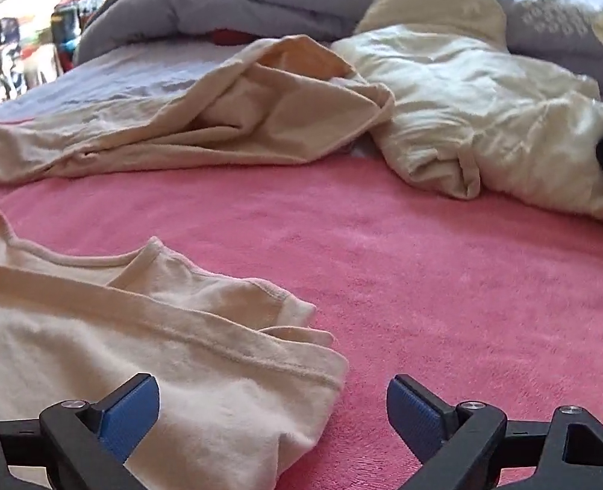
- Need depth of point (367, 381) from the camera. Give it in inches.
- It's 8.4 inches away.
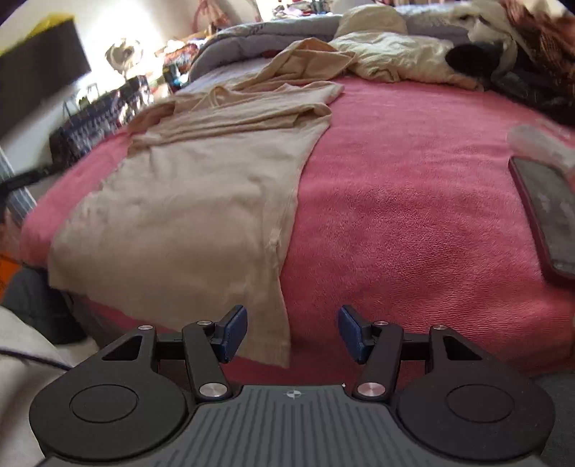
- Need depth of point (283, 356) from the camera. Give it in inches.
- It's 7.1 inches away.
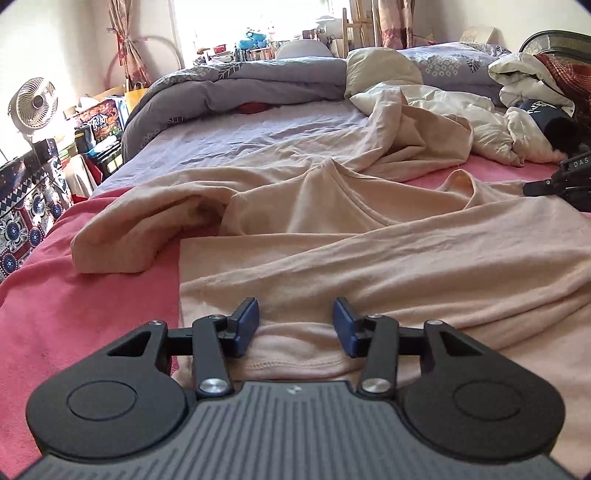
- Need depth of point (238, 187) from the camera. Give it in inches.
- It's 9.6 inches away.
